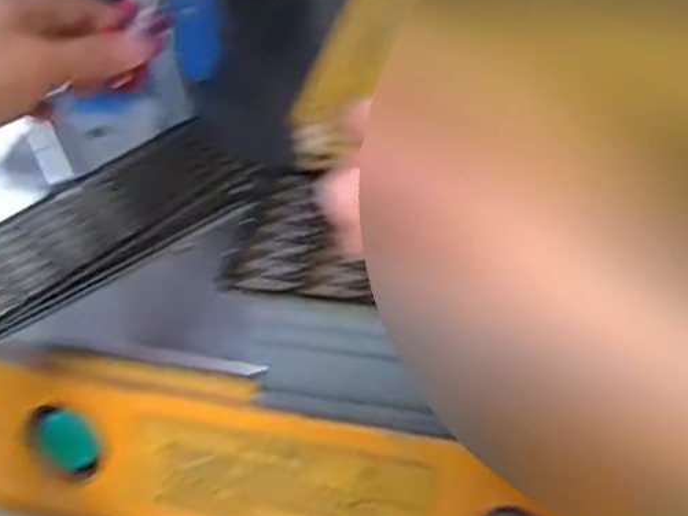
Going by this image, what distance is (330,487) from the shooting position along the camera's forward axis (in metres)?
0.39

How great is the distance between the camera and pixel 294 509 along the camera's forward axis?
1.316 ft

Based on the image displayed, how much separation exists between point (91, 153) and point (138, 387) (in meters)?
0.23

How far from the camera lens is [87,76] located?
36.3 centimetres

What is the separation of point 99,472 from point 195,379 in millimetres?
86

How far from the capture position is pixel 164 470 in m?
0.41

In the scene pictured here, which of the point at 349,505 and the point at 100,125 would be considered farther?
the point at 100,125

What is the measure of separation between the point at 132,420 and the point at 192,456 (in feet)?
0.13

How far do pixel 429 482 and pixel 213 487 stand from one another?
0.11 meters

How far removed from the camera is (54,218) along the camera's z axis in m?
0.50

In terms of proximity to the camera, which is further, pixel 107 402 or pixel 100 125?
pixel 100 125

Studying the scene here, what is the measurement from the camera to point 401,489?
1.259ft

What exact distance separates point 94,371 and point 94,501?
0.08m

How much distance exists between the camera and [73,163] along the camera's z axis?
56.8 centimetres

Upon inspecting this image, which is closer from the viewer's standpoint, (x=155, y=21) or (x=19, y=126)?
(x=155, y=21)

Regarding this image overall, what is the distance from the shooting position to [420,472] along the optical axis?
1.242 feet

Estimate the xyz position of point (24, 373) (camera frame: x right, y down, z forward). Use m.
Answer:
(-0.167, 0.060, 0.420)

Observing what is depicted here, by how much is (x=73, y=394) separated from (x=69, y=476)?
50 mm

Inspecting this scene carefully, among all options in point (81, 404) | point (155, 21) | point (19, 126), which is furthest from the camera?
point (19, 126)

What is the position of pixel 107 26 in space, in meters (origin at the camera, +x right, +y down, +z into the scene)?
(-0.114, -0.112, 0.379)

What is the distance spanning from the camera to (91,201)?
50.7cm

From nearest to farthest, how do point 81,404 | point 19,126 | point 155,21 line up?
point 155,21, point 81,404, point 19,126

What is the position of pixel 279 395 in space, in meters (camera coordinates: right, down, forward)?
(-0.031, 0.066, 0.385)
